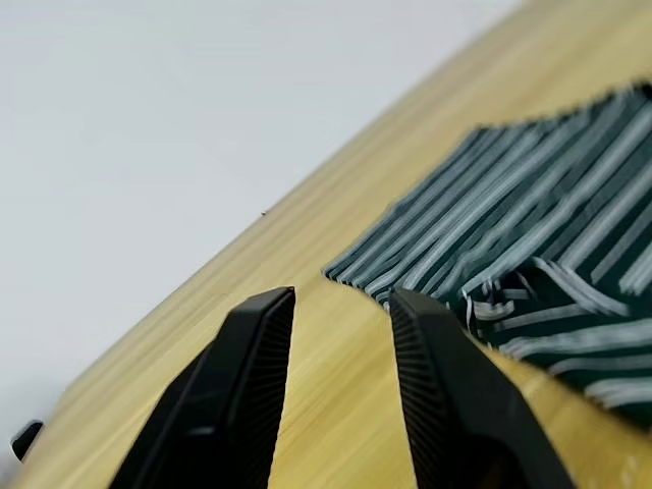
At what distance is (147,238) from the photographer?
2.282 feet

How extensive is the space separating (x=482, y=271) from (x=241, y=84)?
65.5 centimetres

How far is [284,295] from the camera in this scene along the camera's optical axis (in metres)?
0.09

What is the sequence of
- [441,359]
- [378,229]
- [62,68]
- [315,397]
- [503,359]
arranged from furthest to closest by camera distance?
[62,68]
[378,229]
[315,397]
[503,359]
[441,359]

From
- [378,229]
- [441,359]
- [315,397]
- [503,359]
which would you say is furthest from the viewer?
[378,229]

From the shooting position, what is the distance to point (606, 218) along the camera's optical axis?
20.3 centimetres

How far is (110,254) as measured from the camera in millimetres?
681

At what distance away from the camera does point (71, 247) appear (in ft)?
2.14

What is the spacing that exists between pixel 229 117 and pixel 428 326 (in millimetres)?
732

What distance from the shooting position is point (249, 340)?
0.213 ft

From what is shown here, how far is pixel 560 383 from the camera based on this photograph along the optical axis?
15.4 centimetres

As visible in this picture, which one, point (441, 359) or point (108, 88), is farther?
point (108, 88)

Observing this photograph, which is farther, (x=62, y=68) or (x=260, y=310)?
(x=62, y=68)

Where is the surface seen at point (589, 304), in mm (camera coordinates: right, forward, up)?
(145, 172, -22)

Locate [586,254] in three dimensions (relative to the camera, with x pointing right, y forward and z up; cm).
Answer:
(16.0, 19.3, 0.7)

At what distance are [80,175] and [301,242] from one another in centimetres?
49.1

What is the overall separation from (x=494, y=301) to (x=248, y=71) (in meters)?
0.69

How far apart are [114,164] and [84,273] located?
0.812 ft

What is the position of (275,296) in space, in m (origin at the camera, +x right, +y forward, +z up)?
(-0.015, 0.082, -0.009)

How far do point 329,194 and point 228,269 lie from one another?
24.7cm

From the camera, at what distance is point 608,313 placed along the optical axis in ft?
0.54

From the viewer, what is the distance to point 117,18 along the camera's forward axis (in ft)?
1.80
